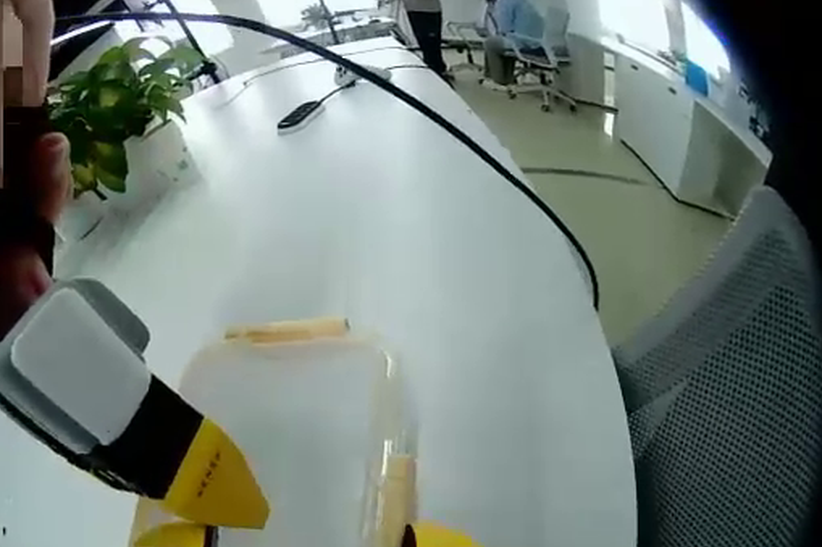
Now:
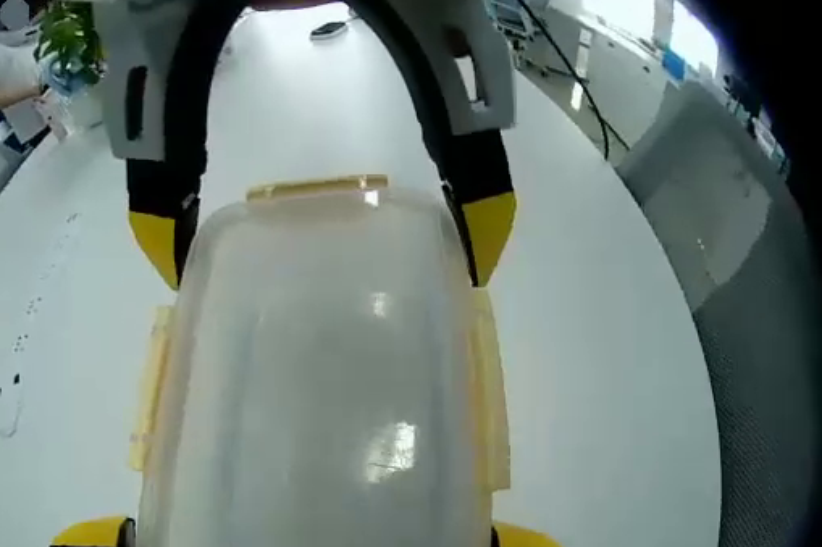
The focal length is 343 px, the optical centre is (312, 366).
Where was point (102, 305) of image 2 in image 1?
[51, 501]
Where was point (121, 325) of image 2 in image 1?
[61, 528]
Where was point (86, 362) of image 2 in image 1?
[45, 544]
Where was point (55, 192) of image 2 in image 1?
hidden
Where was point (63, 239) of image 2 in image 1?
hidden
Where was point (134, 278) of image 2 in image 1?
[67, 488]
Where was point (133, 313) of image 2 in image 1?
[67, 522]
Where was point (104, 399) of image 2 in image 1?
out of view
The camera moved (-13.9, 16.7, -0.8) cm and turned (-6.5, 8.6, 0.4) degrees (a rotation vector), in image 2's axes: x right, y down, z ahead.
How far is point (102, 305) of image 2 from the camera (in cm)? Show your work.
Same point in image 1: (51, 501)
Lens distortion: too large to triangulate
Depth by eye ≈ 24.2 cm
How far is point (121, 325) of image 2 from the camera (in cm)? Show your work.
Same point in image 1: (61, 528)
Lens distortion: too large to triangulate
Depth by eye ≈ 22.8 cm
